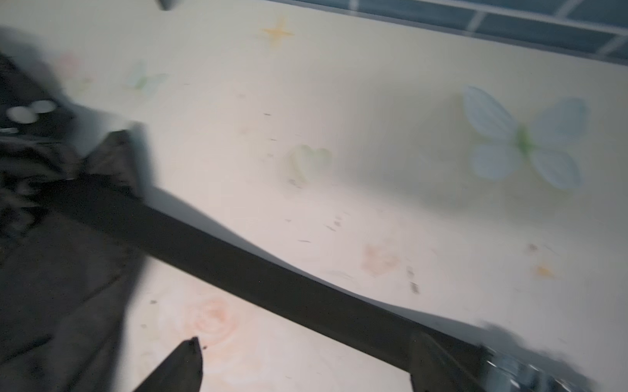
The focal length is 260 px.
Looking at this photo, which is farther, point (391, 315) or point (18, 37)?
point (18, 37)

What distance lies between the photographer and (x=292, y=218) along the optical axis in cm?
23.4

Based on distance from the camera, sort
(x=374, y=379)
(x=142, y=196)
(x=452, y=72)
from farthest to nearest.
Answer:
(x=452, y=72), (x=142, y=196), (x=374, y=379)

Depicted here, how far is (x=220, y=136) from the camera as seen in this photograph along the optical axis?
0.820 ft

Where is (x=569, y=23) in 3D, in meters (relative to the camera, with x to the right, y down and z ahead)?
(0.224, -0.142, 0.247)

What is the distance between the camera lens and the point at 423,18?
270mm

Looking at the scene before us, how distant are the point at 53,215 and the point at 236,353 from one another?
0.217 meters

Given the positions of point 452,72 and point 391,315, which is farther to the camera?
point 452,72

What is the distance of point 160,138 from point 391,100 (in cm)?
23.1

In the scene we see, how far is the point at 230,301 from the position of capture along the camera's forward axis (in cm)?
22.1

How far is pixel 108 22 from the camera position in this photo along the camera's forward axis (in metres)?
0.278

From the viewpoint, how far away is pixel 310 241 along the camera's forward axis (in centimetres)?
23.1

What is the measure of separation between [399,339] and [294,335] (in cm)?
8.2

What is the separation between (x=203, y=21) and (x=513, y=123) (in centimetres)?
32.7

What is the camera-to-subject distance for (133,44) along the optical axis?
27.2 cm

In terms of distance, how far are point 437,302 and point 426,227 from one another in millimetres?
58

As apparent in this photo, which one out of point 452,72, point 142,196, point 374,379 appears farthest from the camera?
point 452,72

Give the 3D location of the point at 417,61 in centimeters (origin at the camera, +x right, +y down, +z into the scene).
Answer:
(10.2, -12.5, 26.7)

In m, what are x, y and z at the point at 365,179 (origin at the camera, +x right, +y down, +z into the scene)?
(0.046, -0.014, 0.242)

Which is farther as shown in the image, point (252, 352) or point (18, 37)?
point (18, 37)

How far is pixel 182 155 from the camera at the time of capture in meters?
0.246

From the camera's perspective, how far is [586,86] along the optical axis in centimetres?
26.0

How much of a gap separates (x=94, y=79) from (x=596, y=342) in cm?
50.8
